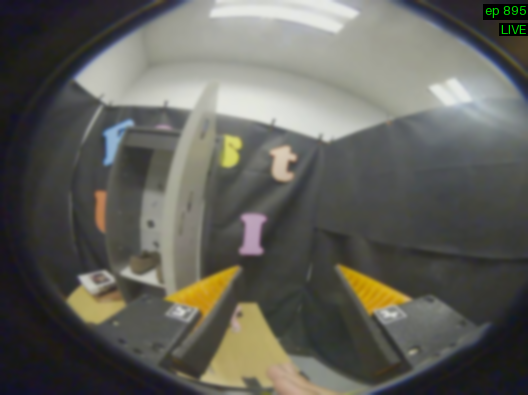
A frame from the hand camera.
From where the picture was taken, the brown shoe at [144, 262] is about 57.7 centimetres away.
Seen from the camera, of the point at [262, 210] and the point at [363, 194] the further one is the point at [262, 210].
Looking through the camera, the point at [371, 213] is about 78.2 centimetres away.
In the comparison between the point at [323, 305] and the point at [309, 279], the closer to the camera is the point at [323, 305].
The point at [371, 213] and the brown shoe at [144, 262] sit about 107.9 centimetres from each other.
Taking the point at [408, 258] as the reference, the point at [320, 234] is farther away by 63.3 centimetres.
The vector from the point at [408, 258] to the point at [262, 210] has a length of 90.0 centimetres.
